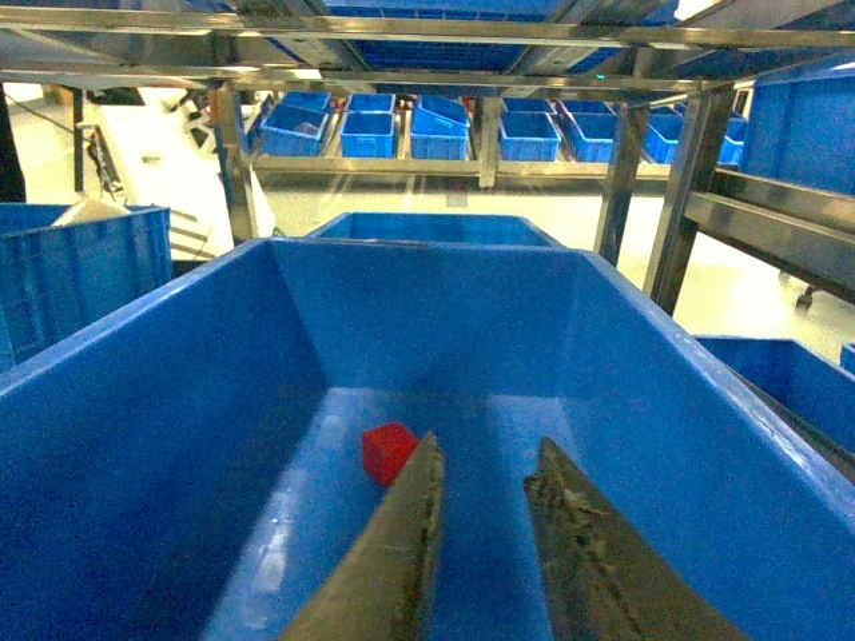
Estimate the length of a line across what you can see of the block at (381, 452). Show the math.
Physical size ≈ 5.1 cm
Edges: (367, 474), (401, 424)
Apparent size = √((401 - 367)² + (474 - 424)²) = 60 px
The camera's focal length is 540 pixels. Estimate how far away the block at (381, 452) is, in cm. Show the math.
Distance = focal length × physical size / apparent size = 540 × 5.1 / 60 = 45.9 cm
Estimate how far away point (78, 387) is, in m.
0.276
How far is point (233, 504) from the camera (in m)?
0.420
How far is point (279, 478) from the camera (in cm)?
45.2
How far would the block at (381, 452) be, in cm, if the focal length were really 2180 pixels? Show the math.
Distance = focal length × physical size / apparent size = 2180 × 5.1 / 60 = 185.3 cm
